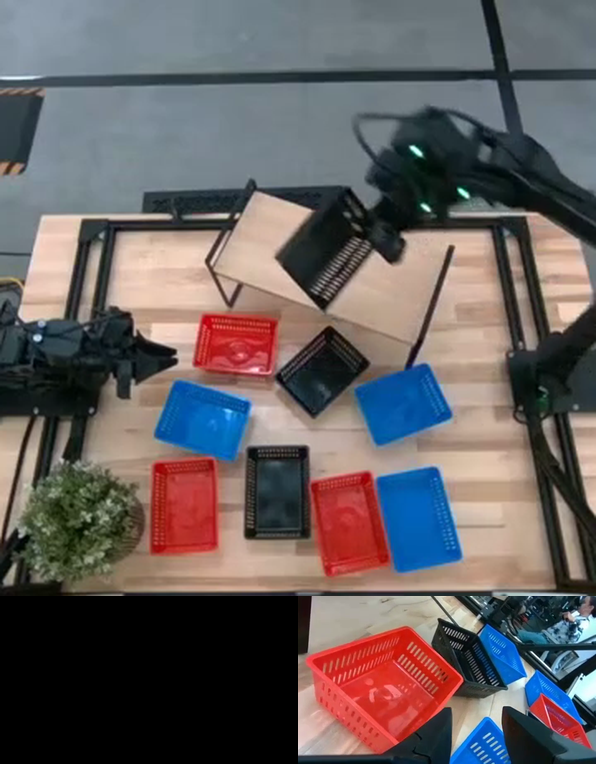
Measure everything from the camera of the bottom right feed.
Is the red basket at <385, 689> right of the gripper or left of it?
A: left
B: right
Answer: A: left
how far do the fingers have to go forward to get to the red basket at <385, 689>
A: 150 mm
B: 95 mm
Answer: A: 150 mm
